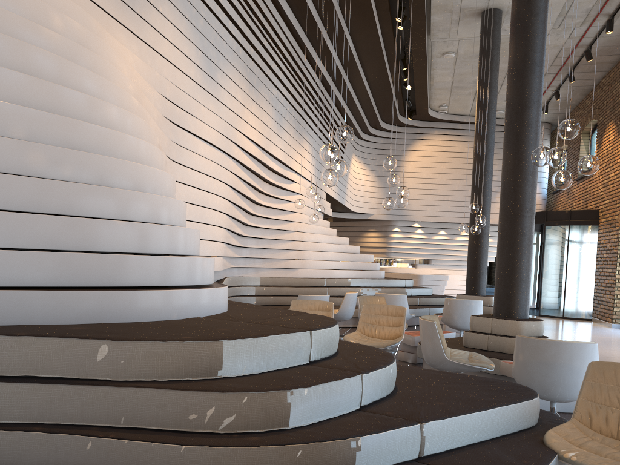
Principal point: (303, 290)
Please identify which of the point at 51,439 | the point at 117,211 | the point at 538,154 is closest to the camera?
the point at 51,439

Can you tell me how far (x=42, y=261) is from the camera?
258cm

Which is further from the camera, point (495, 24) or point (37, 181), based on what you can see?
point (495, 24)

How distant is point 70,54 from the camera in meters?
3.18

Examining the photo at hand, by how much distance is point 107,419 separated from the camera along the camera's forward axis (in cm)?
216

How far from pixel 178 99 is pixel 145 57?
0.63 m

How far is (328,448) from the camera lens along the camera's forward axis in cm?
213

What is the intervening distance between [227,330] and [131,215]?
3.24ft

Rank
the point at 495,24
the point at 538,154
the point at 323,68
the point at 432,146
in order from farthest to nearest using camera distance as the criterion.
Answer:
the point at 432,146 → the point at 323,68 → the point at 495,24 → the point at 538,154

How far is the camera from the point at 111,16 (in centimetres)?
409

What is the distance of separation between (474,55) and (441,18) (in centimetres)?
248

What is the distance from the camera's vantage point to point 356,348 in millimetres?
3270

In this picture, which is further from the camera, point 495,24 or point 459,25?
point 459,25

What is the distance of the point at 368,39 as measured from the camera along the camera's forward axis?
1084 cm

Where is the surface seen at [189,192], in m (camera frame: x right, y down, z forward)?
(-1.18, -1.01, 5.53)

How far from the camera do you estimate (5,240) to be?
2.51 m

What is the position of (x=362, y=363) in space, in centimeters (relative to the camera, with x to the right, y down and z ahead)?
(31, 38, 280)

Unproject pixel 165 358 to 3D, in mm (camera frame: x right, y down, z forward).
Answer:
(-572, 281, 2209)

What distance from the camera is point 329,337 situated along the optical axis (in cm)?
286

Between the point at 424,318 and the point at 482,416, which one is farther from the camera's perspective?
the point at 424,318

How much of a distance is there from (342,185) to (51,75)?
40.8ft

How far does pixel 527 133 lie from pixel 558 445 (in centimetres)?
405

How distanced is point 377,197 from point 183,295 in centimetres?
1563
